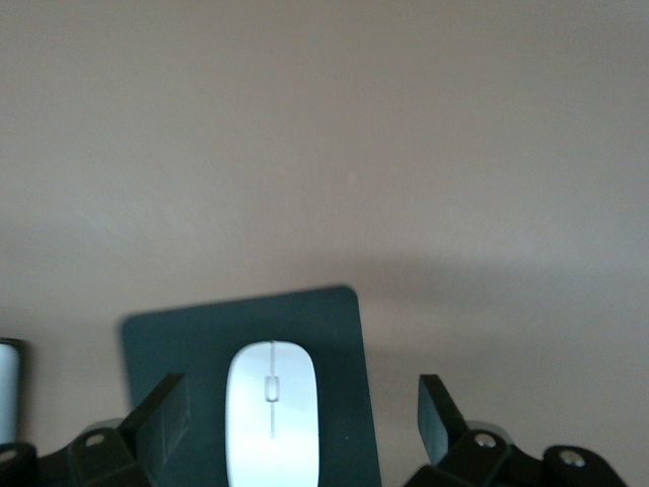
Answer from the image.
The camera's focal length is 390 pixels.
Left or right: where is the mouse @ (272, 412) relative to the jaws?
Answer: Left
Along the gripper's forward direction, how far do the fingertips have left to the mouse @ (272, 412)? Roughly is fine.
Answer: About 3 in
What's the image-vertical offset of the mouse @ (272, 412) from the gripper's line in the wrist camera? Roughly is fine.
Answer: Down 2 in
